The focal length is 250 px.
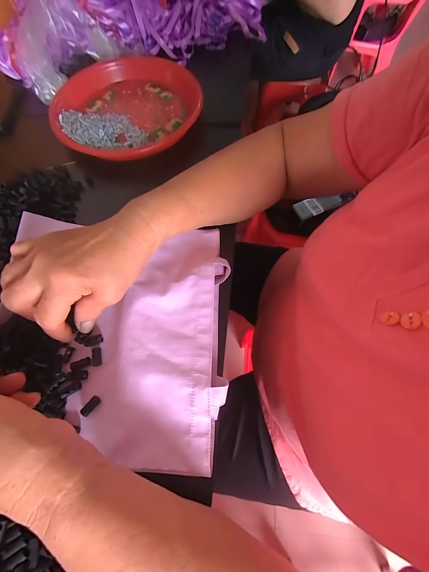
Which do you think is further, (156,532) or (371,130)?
(371,130)

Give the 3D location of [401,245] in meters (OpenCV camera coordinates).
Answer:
(0.134, -0.029, 0.180)

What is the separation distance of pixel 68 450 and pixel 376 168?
32.4cm

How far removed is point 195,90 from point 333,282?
0.41 meters

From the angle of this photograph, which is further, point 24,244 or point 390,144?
point 24,244

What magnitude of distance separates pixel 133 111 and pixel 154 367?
42.0 centimetres

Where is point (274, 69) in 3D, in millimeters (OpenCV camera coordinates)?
(218, -788, 913)

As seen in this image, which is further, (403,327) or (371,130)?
(371,130)

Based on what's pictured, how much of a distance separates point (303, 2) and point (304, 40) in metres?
0.11

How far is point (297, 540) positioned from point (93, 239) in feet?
3.51

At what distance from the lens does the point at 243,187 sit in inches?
10.95

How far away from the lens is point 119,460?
0.22 m

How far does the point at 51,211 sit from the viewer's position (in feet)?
1.10

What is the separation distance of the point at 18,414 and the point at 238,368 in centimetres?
87.9

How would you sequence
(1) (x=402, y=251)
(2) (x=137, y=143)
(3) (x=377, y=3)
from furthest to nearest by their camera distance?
(3) (x=377, y=3) → (2) (x=137, y=143) → (1) (x=402, y=251)

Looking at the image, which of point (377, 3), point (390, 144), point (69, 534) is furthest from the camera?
point (377, 3)

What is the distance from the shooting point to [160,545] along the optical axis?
6.17 inches

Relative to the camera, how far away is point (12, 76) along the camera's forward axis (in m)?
0.44

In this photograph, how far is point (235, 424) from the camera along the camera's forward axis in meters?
0.42

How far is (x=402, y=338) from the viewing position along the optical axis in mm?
163

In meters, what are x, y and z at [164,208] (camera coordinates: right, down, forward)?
(-0.048, -0.074, 0.240)

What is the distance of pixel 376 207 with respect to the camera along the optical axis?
0.659 ft

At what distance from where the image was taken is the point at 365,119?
0.21m
